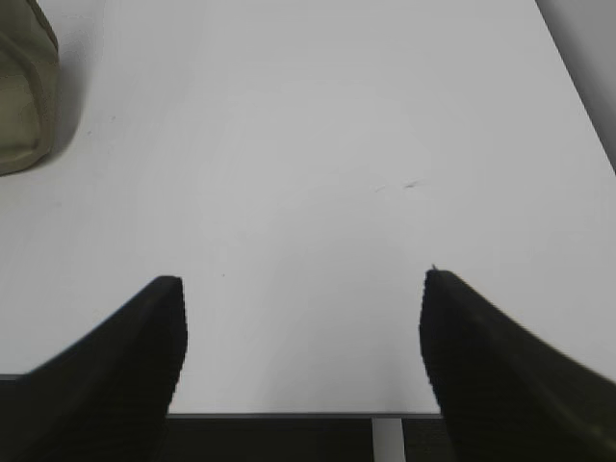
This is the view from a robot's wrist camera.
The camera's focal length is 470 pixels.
* **forward reach from the gripper tips to the bag seen at (29, 42):** 23 cm
* **the bag seen at (29, 42) lateral offset from jaws:** left 17 cm
* **Camera frame vertical offset sign from the gripper's centerline for the bag seen at (29, 42):** up
